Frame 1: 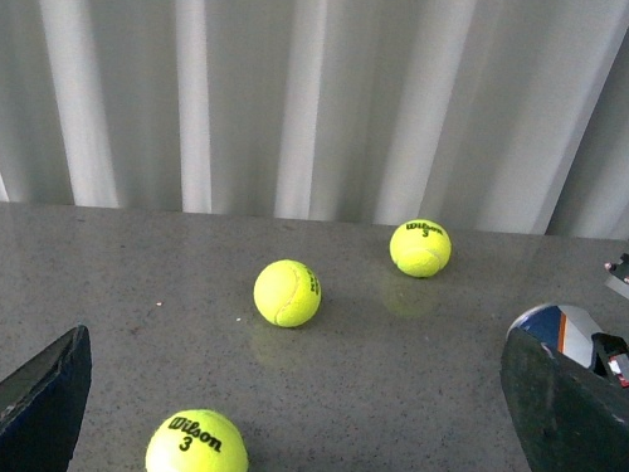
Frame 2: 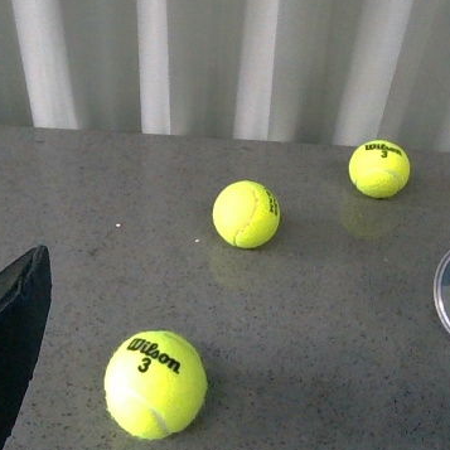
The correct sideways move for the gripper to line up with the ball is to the left.
